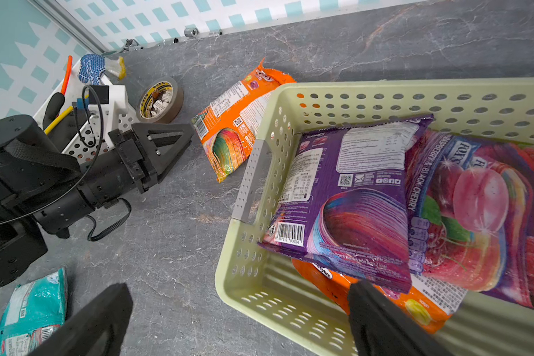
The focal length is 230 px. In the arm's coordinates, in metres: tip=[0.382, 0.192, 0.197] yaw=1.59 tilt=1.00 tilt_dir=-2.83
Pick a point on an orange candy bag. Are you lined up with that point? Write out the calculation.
Orange candy bag: at (430, 303)
Spot straight below the gripper: (312, 300)
Offset right in the picture ≈ 0.095 m
Offset up in the picture ≈ -0.002 m
Picture right, in the arm's axes = (cos(yaw), sin(yaw)) = (cos(1.59), sin(1.59)) = (-0.019, 1.000)
Picture up, in the arm's axes = (-sin(yaw), cos(yaw)) = (-1.000, -0.019)
Move = offset right × picture right + offset up × picture up = 0.095 × (-0.019, 1.000) + (-0.002) × (-1.000, -0.019) = (0.000, 0.095) m
Target = tip + move = (0.382, 0.192) + (0.000, 0.095) = (0.382, 0.287) m
Length of the move = √(0.000² + 0.095²) = 0.095 m
Lined up (within 0.02 m)? 0.095 ≥ 0.02, so no
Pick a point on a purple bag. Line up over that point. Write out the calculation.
Purple bag: at (340, 222)
Spot straight below the gripper: (312, 300)
Offset right in the picture ≈ 0.040 m
Offset up in the picture ≈ 0.054 m
Picture right, in the arm's axes = (cos(yaw), sin(yaw)) = (cos(1.59), sin(1.59)) = (-0.019, 1.000)
Picture up, in the arm's axes = (-sin(yaw), cos(yaw)) = (-1.000, -0.019)
Move = offset right × picture right + offset up × picture up = 0.040 × (-0.019, 1.000) + 0.054 × (-1.000, -0.019) = (-0.055, 0.039) m
Target = tip + move = (0.382, 0.192) + (-0.055, 0.039) = (0.327, 0.231) m
Length of the move = √((-0.055)² + 0.039²) = 0.067 m
Lined up to begin with (within 0.02 m)? 0.067 ≥ 0.02, so no
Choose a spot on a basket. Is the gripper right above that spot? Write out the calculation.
Basket: at (516, 344)
Spot straight below the gripper: (312, 300)
Offset right in the picture ≈ 0.147 m
Offset up in the picture ≈ -0.027 m
Picture right, in the arm's axes = (cos(yaw), sin(yaw)) = (cos(1.59), sin(1.59)) = (-0.019, 1.000)
Picture up, in the arm's axes = (-sin(yaw), cos(yaw)) = (-1.000, -0.019)
Move = offset right × picture right + offset up × picture up = 0.147 × (-0.019, 1.000) + (-0.027) × (-1.000, -0.019) = (0.024, 0.148) m
Target = tip + move = (0.382, 0.192) + (0.024, 0.148) = (0.406, 0.340) m
Length of the move = √(0.024² + 0.148²) = 0.150 m
Lined up (within 0.02 m)? 0.150 ≥ 0.02, so no
